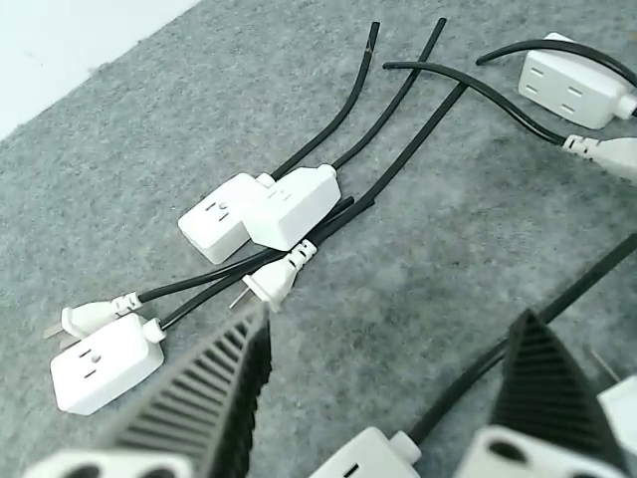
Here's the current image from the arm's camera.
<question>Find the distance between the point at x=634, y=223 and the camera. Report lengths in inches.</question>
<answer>7.8 in from the camera.</answer>
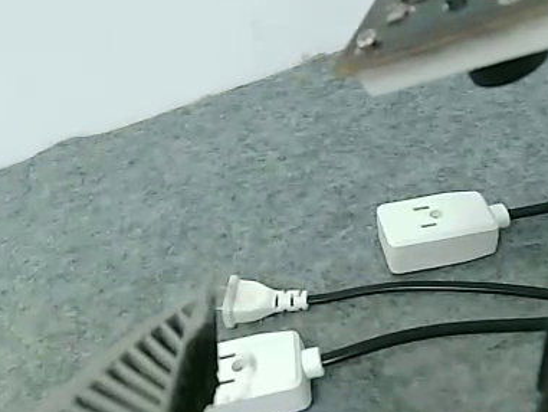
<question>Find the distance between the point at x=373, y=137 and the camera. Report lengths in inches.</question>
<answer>15.0 in from the camera.</answer>
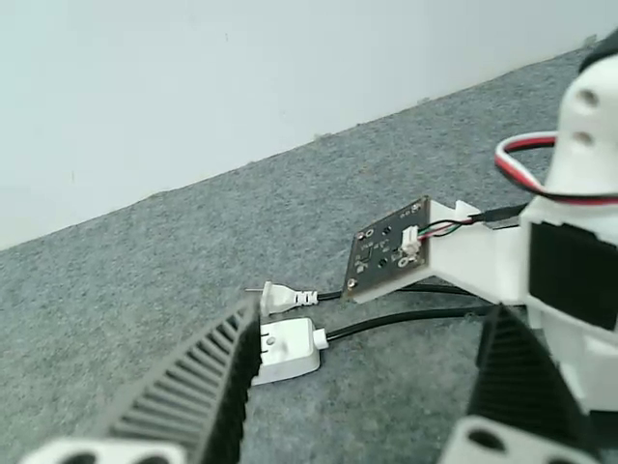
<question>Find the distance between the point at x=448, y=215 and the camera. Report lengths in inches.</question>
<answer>8.2 in from the camera.</answer>
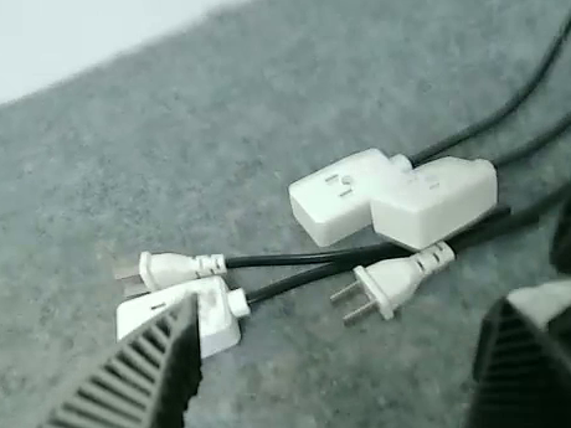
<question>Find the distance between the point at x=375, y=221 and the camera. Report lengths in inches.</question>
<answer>9.4 in from the camera.</answer>
